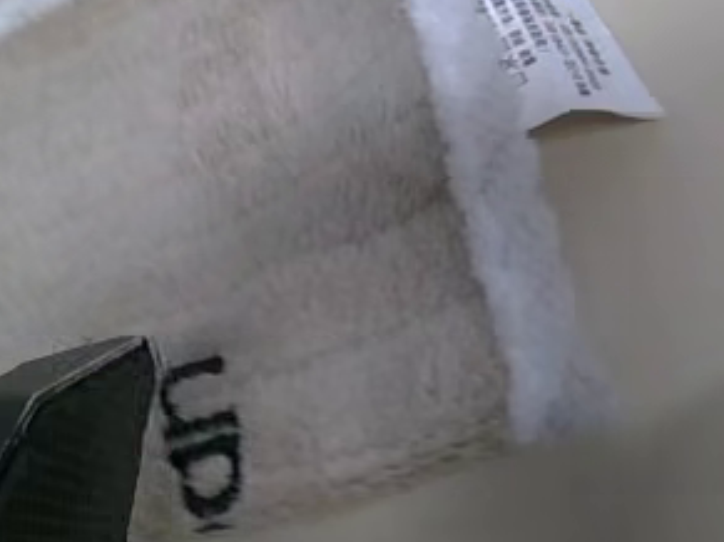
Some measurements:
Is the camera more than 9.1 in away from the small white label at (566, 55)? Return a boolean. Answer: false
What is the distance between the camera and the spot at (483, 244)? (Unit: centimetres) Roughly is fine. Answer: About 11 cm from the camera.
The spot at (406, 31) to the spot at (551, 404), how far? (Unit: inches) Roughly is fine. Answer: Somewhere around 2 in.
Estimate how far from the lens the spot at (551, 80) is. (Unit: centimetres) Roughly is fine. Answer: That's 12 cm.
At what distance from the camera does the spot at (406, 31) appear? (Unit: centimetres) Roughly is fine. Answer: Its depth is about 13 cm.
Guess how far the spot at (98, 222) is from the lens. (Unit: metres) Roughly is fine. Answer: About 0.13 m from the camera.
